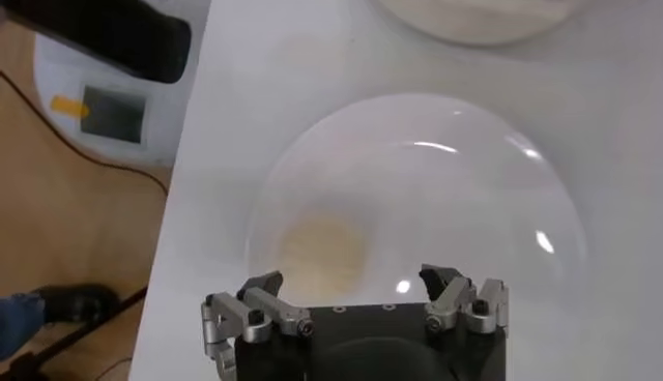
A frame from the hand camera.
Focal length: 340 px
- From this vantage point, how far off is the spot at pixel (555,168)? I need it in inches.
- 14.0 inches
- From this vantage point, how far off is the spot at pixel (105,221)? I need it in inches.
- 41.1 inches
- From this vantage point, how far off is the spot at pixel (227,124)? I need it in inches.
- 13.8 inches
- From this vantage point, how far off is the spot at pixel (120,145)? I need it in inches.
- 33.2 inches
- From this vantage point, how far off is the spot at pixel (42,359)? I need it in inches.
- 39.5 inches
- From this vantage point, how far off is the spot at pixel (300,225)? I need it in inches.
- 13.3 inches
